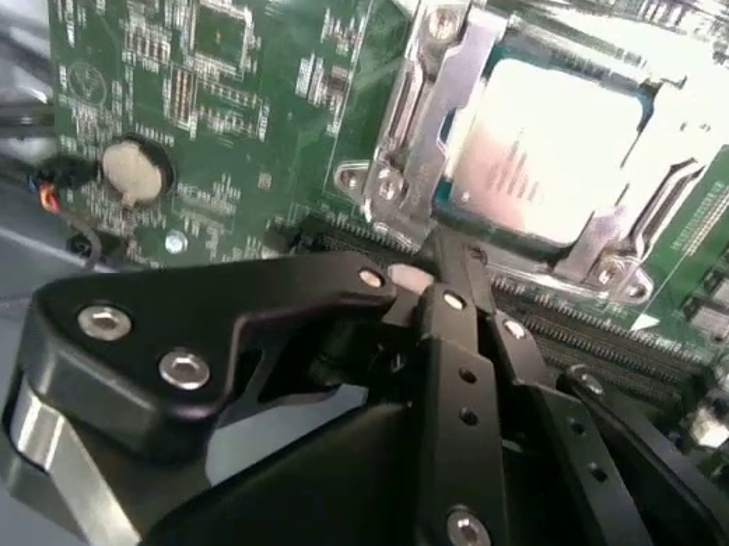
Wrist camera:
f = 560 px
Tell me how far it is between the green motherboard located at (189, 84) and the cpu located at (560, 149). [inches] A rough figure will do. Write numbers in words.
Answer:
Four inches
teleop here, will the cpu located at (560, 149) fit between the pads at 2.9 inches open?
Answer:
Yes
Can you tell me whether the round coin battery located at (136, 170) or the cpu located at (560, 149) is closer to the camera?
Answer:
The cpu
